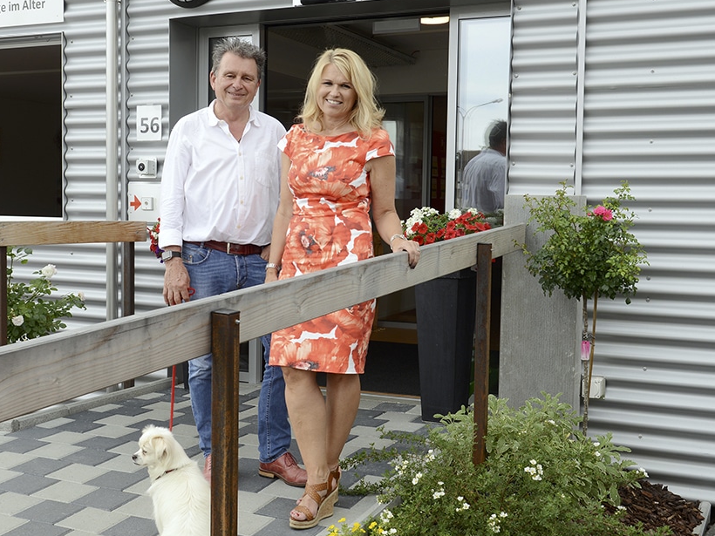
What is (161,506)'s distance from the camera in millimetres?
2919

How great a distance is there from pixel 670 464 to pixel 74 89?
14.3 feet

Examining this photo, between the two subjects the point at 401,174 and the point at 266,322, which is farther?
the point at 401,174

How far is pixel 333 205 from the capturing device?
3318 mm

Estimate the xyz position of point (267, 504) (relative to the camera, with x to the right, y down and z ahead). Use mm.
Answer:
(-359, 937, 3543)

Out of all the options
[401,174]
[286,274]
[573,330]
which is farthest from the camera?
[401,174]

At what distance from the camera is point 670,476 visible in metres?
4.55

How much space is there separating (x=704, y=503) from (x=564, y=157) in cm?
182

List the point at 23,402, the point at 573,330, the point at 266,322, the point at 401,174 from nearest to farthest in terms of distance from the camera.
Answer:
the point at 23,402 < the point at 266,322 < the point at 573,330 < the point at 401,174

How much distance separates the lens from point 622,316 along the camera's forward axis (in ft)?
15.1

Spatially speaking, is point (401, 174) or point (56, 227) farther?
point (401, 174)

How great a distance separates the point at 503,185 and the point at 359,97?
2.05 meters

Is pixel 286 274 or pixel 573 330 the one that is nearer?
pixel 286 274

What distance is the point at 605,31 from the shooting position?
15.1ft

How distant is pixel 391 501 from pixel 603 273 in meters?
1.56

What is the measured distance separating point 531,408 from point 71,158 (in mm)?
3734

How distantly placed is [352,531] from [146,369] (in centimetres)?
129

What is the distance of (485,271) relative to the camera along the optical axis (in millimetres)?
3387

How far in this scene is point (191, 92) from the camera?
5.92 metres

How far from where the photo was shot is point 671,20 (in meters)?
4.46

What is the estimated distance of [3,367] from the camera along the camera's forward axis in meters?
1.44

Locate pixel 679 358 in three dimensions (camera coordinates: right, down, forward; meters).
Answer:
(1.58, 0.45, 4.49)

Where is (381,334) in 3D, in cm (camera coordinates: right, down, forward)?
(23, 65, 876)
